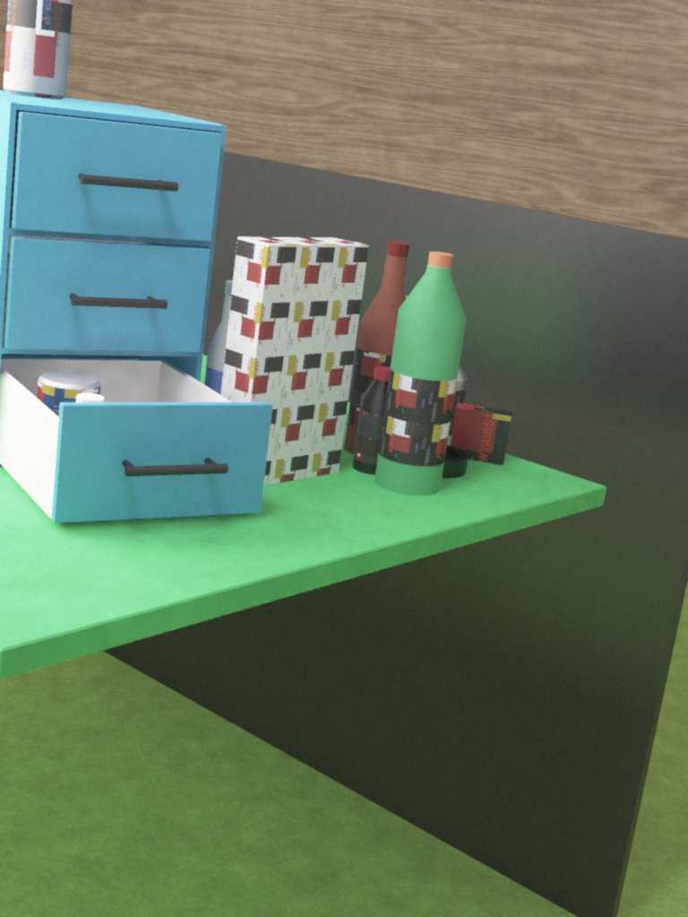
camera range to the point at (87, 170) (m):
1.58
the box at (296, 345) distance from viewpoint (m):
1.68
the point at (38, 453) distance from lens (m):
1.51
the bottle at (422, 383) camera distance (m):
1.71
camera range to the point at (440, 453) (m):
1.76
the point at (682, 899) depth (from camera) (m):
2.51
